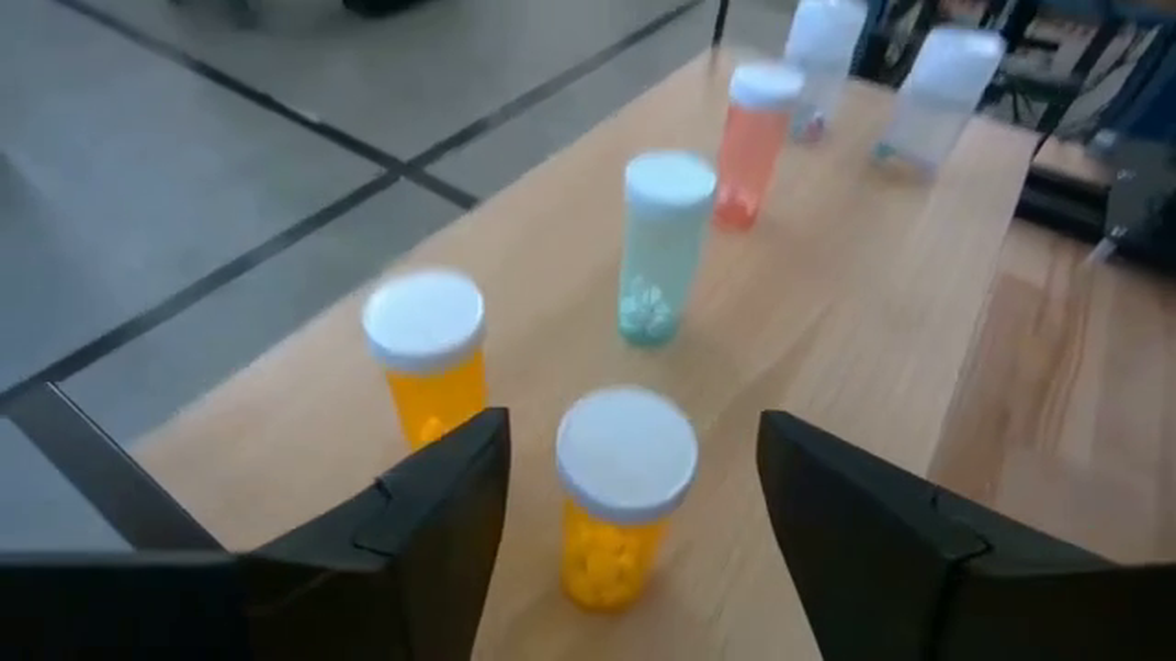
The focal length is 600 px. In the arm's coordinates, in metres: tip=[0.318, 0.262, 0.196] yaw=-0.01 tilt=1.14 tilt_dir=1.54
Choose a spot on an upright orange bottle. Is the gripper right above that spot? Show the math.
Upright orange bottle: at (618, 494)
Spot straight below the gripper: (645, 449)
Gap right in the picture ≈ -0.005 m
Gap up in the picture ≈ -0.009 m
Picture right, in the arm's axes = (cos(yaw), sin(yaw)) = (cos(-0.01), sin(-0.01)) = (1.000, -0.010)
Picture up, in the arm's axes = (-sin(yaw), cos(yaw)) = (0.010, 1.000)
Move = gap right × picture right + gap up × picture up = -0.005 × (1.000, -0.010) + (-0.009) × (0.010, 1.000) = (-0.005, -0.009) m
Target = tip + move = (0.318, 0.262) + (-0.005, -0.009) = (0.313, 0.253) m
Length of the move = √((-0.005)² + (-0.009)²) = 0.010 m
Lined up (within 0.02 m)? 0.010 < 0.02, so yes
